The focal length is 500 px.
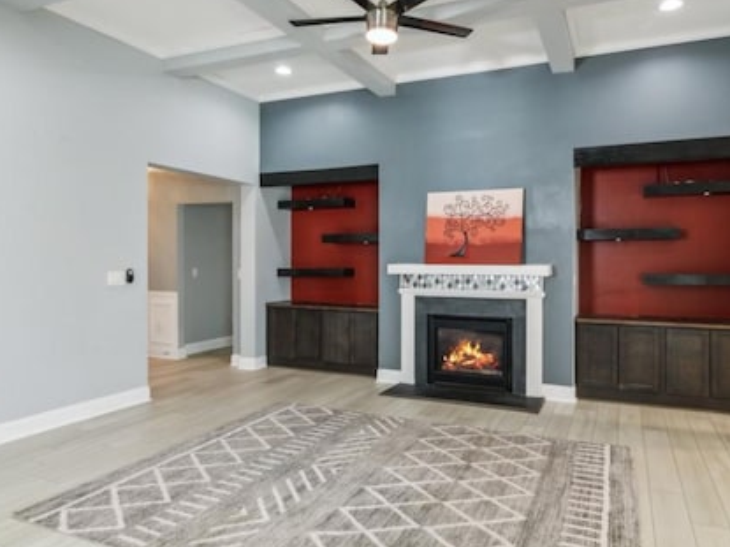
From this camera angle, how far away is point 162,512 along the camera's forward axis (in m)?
2.86

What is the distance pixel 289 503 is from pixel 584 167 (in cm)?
428

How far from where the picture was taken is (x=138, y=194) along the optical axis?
5048 mm

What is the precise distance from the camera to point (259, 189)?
6.61 meters

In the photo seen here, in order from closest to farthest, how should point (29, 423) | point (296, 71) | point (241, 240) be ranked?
point (29, 423) → point (296, 71) → point (241, 240)

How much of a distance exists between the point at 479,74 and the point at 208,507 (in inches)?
184

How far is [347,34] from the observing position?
14.1 ft

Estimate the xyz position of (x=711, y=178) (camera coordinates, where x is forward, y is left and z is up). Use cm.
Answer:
(475, -343, 94)

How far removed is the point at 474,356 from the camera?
17.6 ft

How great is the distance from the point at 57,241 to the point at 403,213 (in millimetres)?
3312

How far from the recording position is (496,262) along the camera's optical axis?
17.0 ft

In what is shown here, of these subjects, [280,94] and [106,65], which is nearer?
[106,65]

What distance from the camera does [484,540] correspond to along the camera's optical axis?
248cm

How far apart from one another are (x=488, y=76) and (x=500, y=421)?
11.5 feet

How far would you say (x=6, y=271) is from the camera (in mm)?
4058

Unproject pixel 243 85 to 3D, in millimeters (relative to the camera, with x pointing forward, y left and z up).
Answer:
(5990, 1396, 2205)

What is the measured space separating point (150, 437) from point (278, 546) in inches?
80.1

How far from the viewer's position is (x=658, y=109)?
4520mm

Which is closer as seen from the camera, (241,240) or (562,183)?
(562,183)

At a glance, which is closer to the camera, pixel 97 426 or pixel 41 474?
pixel 41 474

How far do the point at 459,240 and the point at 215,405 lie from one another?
2966 mm

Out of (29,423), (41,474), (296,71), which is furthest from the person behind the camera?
(296,71)

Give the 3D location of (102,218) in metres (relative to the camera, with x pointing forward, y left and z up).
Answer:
(4.74, 2.35, 0.50)
